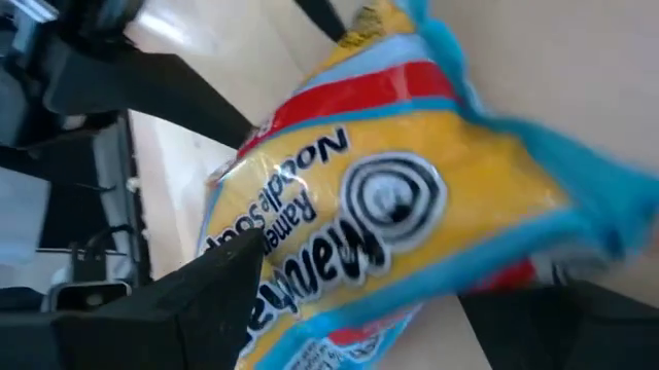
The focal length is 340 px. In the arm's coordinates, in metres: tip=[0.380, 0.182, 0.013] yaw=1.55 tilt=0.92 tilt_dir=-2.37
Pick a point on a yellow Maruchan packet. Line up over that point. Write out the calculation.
Yellow Maruchan packet: pixel (417, 199)
Where the gripper would land: (362, 242)
Gap right in the picture ≈ 0.030 m
Gap up in the picture ≈ 0.009 m
Picture right, in the arm's axes = (cos(yaw), sin(yaw)) = (cos(1.55), sin(1.55)) = (0.021, 1.000)
Picture up, in the arm's axes = (-sin(yaw), cos(yaw)) = (-1.000, 0.021)
Move = gap right * picture right + gap up * picture up = 0.030 * (0.021, 1.000) + 0.009 * (-1.000, 0.021) = (-0.008, 0.030) m
Goal = tip + move = (0.380, 0.182) + (-0.008, 0.030) = (0.372, 0.212) m
Length of the move = sqrt((-0.008)^2 + 0.030^2) = 0.031 m
Lined up already (within 0.02 m)? 0.031 >= 0.02, so no
